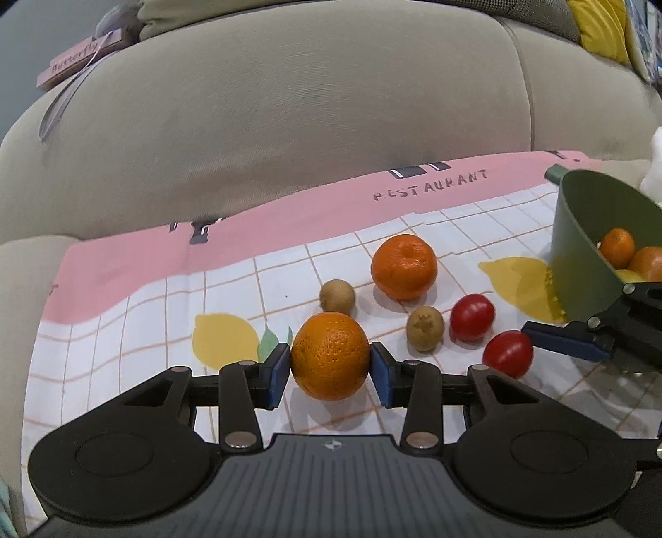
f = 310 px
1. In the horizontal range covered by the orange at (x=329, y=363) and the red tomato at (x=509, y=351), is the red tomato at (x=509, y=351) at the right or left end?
Right
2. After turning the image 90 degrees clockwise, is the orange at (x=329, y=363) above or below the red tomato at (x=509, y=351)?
Above
